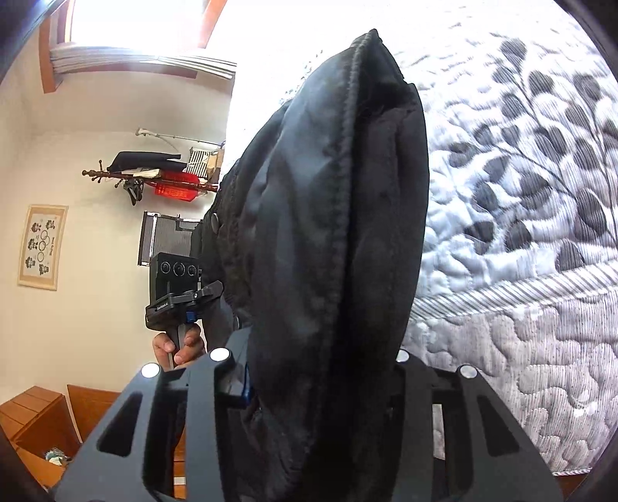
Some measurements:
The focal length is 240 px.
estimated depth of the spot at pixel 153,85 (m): 1.54
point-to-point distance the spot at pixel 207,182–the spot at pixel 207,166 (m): 0.24
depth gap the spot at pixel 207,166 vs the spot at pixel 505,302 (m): 2.23
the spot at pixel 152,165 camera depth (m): 1.73
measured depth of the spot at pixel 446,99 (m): 0.14
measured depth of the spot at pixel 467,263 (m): 0.14
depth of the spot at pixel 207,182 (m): 2.27
